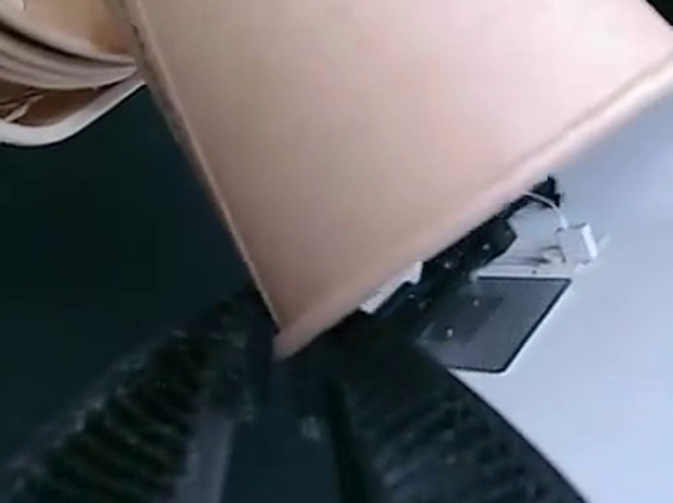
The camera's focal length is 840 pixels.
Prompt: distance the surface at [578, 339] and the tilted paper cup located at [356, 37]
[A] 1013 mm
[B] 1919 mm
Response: [A] 1013 mm

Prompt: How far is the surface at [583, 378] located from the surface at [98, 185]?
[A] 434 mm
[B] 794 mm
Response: [B] 794 mm

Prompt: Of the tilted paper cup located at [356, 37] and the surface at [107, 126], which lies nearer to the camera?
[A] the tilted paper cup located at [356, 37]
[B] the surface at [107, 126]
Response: [A] the tilted paper cup located at [356, 37]

